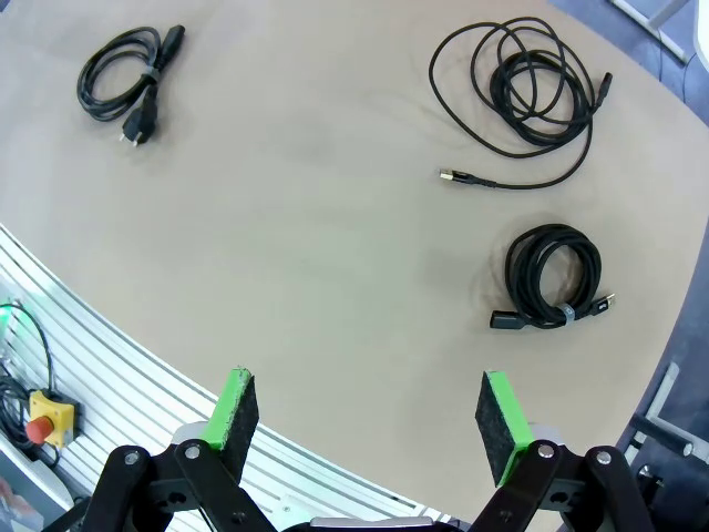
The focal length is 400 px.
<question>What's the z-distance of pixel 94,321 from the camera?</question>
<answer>53.5 cm</answer>
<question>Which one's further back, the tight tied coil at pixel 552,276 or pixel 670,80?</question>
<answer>pixel 670,80</answer>
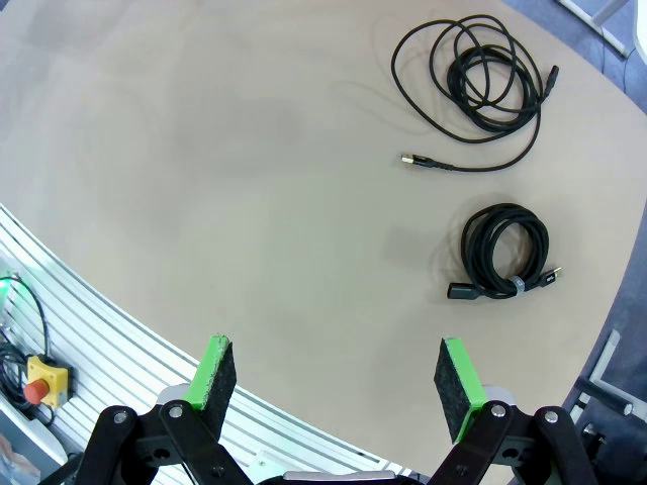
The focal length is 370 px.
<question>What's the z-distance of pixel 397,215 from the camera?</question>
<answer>38.2 cm</answer>
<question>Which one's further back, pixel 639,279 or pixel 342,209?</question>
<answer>pixel 639,279</answer>
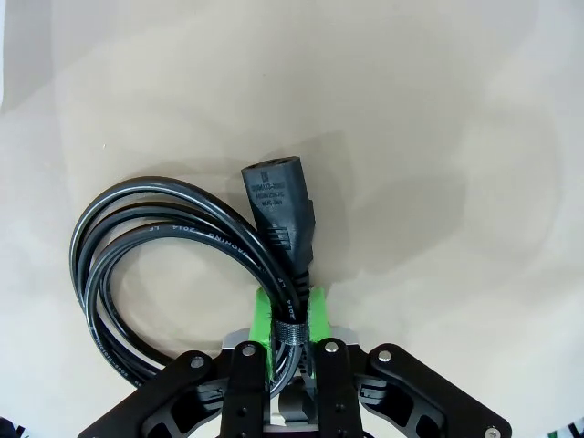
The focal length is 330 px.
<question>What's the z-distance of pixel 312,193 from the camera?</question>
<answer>13.7 cm</answer>
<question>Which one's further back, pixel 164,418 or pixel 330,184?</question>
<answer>pixel 330,184</answer>
